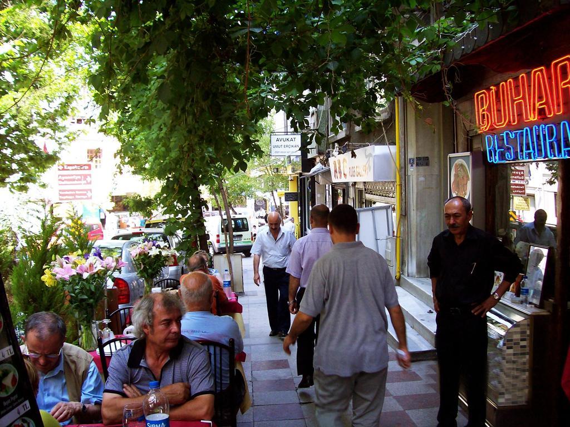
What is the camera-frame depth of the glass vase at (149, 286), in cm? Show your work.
Edges: (148, 278), (149, 293)
Physical span parallel to the image plane ≈ 20.0 cm
Apparent span = √((149 - 148)² + (293 - 278)²) = 15 px
Focal length ≈ 540 px
Depth = focal length × physical span / apparent span = 540 × 20.0 / 15 = 720.0 cm
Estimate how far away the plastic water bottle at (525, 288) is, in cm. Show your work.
Edges: (525, 276), (524, 303)
Physical span parallel to the image plane ≈ 24.5 cm
Apparent span = √((525 - 524)² + (303 - 276)²) = 27 px
Depth = focal length × physical span / apparent span = 540 × 24.5 / 27 = 490.0 cm
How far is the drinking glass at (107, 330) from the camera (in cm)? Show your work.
Edges: (103, 319), (109, 340)
Physical span parallel to the image plane ≈ 19.3 cm
Apparent span = √((109 - 103)² + (340 - 319)²) = 22 px
Depth = focal length × physical span / apparent span = 540 × 19.3 / 22 = 473.7 cm
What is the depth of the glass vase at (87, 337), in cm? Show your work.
Edges: (85, 323), (88, 350)
Physical span parallel to the image plane ≈ 23.6 cm
Apparent span = √((88 - 85)² + (350 - 323)²) = 27 px
Depth = focal length × physical span / apparent span = 540 × 23.6 / 27 = 472.0 cm
